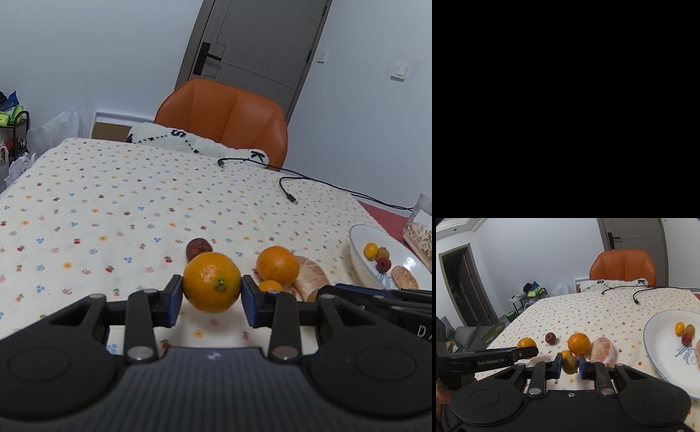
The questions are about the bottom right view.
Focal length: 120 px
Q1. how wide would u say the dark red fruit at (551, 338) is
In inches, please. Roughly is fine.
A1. about 1in

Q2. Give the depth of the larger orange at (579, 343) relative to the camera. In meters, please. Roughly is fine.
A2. about 0.21m

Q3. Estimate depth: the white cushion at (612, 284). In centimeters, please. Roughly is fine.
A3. about 72cm

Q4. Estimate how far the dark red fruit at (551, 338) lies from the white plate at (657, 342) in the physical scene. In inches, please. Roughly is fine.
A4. about 8in

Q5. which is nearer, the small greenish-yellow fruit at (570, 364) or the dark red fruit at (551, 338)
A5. the small greenish-yellow fruit

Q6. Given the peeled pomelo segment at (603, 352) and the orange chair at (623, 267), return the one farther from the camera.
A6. the orange chair

